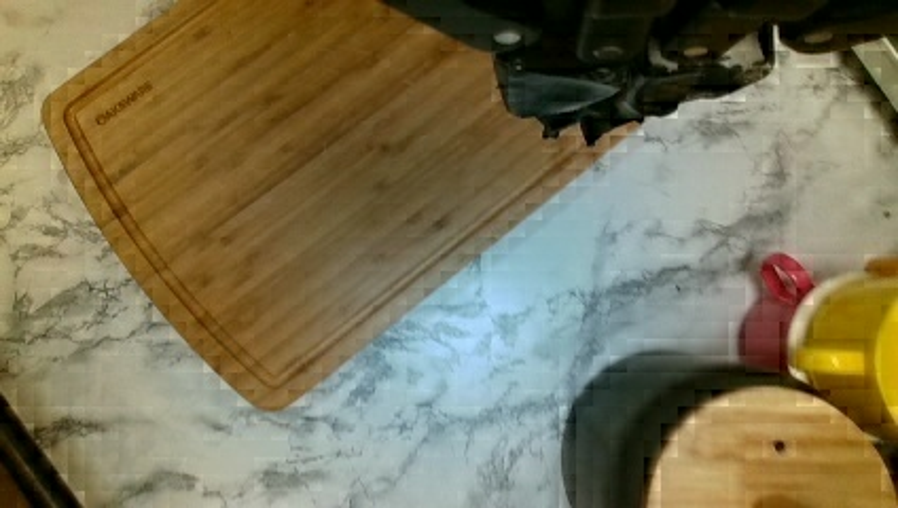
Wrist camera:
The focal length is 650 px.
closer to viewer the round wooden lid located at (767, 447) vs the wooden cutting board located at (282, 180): The round wooden lid.
